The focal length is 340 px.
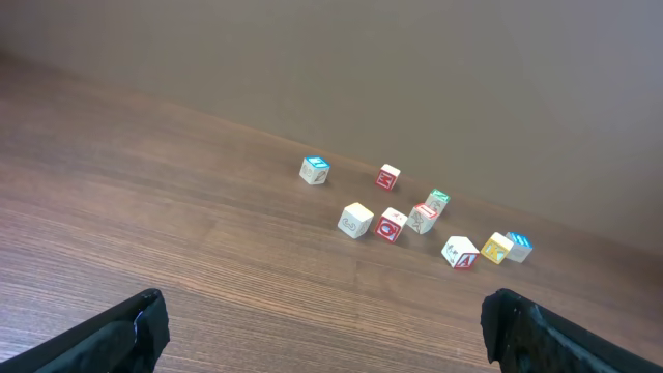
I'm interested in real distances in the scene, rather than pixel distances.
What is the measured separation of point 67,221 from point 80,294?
9.1 centimetres

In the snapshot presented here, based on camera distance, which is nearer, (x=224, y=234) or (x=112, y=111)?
(x=224, y=234)

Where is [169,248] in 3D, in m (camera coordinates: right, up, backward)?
(-0.154, -0.057, -0.316)

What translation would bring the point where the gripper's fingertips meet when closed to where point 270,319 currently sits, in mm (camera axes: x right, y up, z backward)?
(-52, -79, -190)

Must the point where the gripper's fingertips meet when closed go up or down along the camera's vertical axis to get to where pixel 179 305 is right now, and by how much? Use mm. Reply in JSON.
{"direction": "down", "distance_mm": 61}

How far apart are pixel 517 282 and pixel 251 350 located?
0.37 m

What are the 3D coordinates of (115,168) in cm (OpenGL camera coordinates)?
(-25.5, 2.3, -39.1)

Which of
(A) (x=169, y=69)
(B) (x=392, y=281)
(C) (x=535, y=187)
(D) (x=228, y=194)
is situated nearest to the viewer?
(B) (x=392, y=281)

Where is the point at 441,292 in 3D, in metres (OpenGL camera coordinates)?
(0.126, -0.122, -0.389)

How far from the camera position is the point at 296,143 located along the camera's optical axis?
61.5 centimetres

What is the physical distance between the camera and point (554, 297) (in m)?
0.46

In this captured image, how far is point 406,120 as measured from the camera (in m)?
0.60

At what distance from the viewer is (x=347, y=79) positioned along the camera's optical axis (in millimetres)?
570

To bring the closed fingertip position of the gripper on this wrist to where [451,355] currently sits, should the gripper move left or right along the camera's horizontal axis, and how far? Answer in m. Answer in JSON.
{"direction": "right", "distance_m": 0.112}

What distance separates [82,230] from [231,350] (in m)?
0.18

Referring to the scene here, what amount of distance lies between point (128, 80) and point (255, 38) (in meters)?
0.24

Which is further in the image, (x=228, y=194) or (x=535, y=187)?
(x=535, y=187)

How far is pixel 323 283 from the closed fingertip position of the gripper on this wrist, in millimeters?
255

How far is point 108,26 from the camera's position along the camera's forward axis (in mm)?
541

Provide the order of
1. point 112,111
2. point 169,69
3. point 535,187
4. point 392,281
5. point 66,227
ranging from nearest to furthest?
point 66,227, point 392,281, point 112,111, point 169,69, point 535,187

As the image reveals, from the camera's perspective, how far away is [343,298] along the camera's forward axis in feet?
1.09

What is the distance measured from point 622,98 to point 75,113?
2.834 ft

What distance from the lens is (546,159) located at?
628 mm

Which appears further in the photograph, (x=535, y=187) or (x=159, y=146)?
(x=535, y=187)

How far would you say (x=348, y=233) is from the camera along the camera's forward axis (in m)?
0.43

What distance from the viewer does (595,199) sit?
666 millimetres

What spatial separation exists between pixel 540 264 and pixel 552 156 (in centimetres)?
22.3
